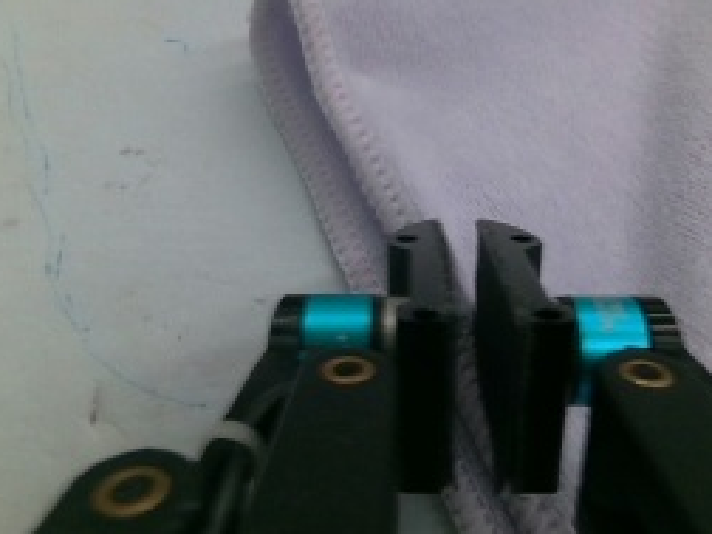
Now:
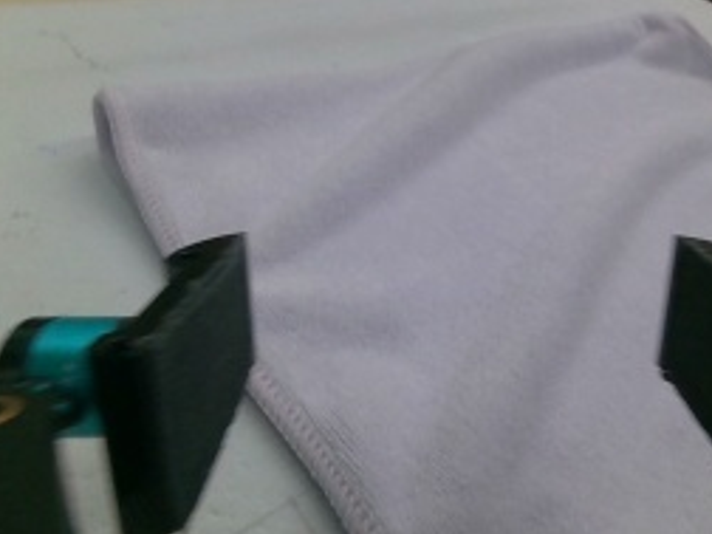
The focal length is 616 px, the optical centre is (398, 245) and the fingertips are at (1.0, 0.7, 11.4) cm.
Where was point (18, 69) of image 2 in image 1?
out of view
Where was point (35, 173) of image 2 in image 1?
[157, 83]
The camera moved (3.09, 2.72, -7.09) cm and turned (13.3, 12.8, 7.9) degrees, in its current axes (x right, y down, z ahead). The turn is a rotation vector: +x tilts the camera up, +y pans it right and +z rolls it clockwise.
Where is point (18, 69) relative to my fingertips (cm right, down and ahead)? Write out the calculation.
Match in image 1: out of view, so can't triangulate
Depth by eye: about 24.0 cm
Right of the camera: about -15.0 cm
Down from the camera: about -7.0 cm
From the fingertips = (right, down, depth) - fingertips = (-15.0, -7.0, 24.0) - (1.0, 0.7, 11.4) = (-16.0, -7.7, 12.6) cm
If I closed now, would that point be between the fingertips? no
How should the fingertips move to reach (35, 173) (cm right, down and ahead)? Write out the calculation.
Match in image 1: (157, 83)
Lens distortion: small
Without the rotation = (157, 83) rotated by (-13.3, -12.8, -7.9) degrees = (-23, 267)
Parallax in y = 267 - 173 = 94 px
Pixels from centre = 267 - 245 = 22 px
Depth = (focal length * move down - pixels from centre * move ahead) / parallax = (616 * 2.72 - 22 * (-7.09)) / 94 = (1675.52 - (-155.98)) / 94 = 1831.5 / 94 = 19.5 cm
Right of the camera = (x - centre x) * depth / focal length = (35 - 398) * 19.5 / 616 = -11.5 cm
Down from the camera = (y - centre y) * depth / focal length = (173 - 245) * 19.5 / 616 = -2.3 cm
From the fingertips = (right, down, depth) - fingertips = (-11.5, -2.3, 19.5) - (1.0, 0.7, 11.4) = (-12.5, -3.0, 8.1) cm
If I closed now, would that point be between the fingertips? no
